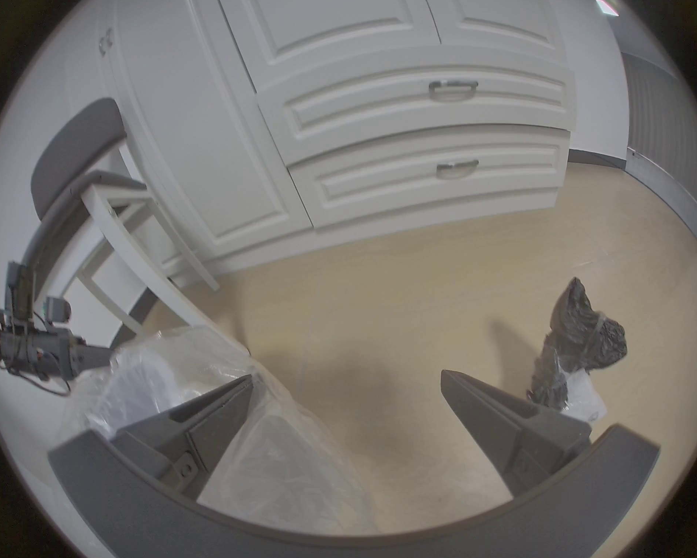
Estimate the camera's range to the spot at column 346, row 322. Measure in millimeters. 371 millimeters
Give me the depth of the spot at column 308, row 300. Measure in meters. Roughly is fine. 0.45 meters
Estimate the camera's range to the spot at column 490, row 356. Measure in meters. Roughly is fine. 0.24 meters
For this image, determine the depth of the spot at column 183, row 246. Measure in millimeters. 478 millimeters
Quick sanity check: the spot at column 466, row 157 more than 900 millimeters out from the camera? nope
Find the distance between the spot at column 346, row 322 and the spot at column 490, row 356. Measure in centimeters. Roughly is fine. 26 centimeters
